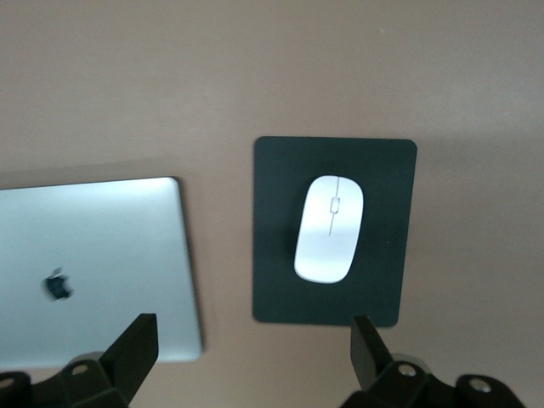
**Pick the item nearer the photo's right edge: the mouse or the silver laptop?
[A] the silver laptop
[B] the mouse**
[B]

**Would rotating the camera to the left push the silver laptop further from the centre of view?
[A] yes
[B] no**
[B]

